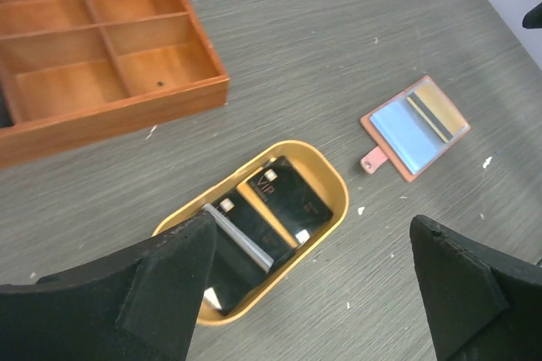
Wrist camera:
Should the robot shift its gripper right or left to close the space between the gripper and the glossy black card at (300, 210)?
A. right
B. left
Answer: B. left
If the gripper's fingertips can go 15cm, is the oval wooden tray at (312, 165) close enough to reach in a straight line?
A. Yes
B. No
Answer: B. No
